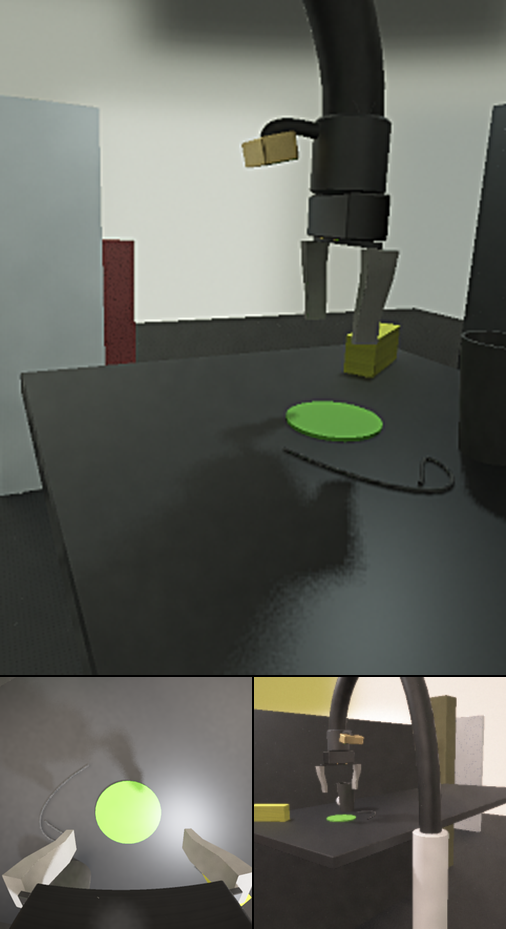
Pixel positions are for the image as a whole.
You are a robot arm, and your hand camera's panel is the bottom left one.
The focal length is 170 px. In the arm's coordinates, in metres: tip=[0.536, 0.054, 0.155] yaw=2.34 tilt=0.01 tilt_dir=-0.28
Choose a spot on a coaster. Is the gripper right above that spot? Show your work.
Coaster: pixel (128, 812)
Where the gripper would land: (129, 811)
Gap right in the image ≈ -0.001 m
Gap up in the image ≈ 0.000 m
Image right, in the arm's axes = (cos(yaw), sin(yaw)) = (cos(2.34), sin(2.34)) = (-0.696, 0.718)
Image up, in the arm's axes = (-sin(yaw), cos(yaw)) = (-0.718, -0.696)
Move = gap right × image right + gap up × image up = -0.001 × (-0.696, 0.718) + 0.000 × (-0.718, -0.696) = (0.001, -0.001) m
Goal = tip + move = (0.536, 0.054) + (0.001, -0.001) = (0.537, 0.053) m
Length of the move = √(0.001² + (-0.001)²) = 0.001 m
Lined up (within 0.02 m)? 0.001 < 0.02, so yes
